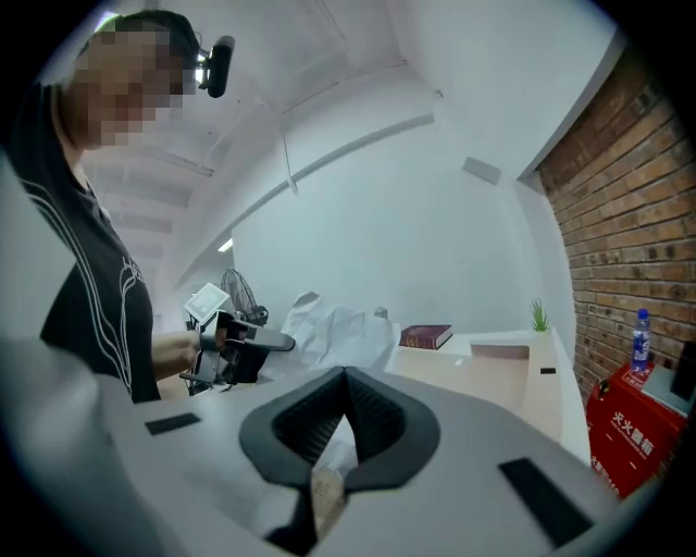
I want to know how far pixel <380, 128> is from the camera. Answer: 92.3 centimeters.
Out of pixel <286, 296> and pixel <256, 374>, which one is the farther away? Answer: Pixel <286, 296>.
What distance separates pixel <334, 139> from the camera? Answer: 105.8 centimeters.
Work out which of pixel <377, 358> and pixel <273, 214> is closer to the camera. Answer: Pixel <377, 358>.
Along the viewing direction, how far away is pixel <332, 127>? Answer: 106.2 centimeters.
